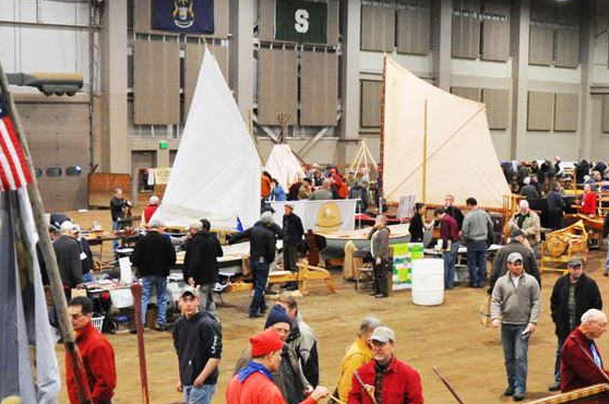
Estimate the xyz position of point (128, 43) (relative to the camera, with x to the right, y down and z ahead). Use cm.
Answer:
(-554, -496, 3569)

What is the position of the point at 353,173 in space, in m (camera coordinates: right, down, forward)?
(1.61, -0.94, 36.49)

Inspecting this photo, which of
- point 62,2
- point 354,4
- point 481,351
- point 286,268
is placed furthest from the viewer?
point 354,4

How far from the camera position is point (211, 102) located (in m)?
18.8

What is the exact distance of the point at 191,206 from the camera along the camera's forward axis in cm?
1901

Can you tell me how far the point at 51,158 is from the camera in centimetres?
3432

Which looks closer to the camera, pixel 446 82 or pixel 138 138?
pixel 138 138

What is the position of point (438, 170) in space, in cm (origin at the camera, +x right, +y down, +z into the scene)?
(281, -64, 2312)

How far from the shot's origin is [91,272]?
18231 millimetres

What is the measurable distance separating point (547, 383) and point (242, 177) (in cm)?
711

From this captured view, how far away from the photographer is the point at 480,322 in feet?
58.6

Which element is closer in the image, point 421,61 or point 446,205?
point 446,205

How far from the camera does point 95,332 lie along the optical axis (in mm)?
9570

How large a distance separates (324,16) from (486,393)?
28.9 metres

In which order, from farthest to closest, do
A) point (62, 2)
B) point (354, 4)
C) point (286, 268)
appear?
point (354, 4) → point (62, 2) → point (286, 268)

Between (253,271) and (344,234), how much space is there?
535 centimetres

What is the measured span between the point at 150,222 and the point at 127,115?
1648 cm

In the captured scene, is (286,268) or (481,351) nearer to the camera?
(481,351)

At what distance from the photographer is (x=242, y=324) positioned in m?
17.6

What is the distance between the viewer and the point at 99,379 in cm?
915

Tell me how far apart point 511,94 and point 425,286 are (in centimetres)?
2947

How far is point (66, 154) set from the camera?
1363 inches

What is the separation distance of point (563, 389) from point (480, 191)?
14.2 meters
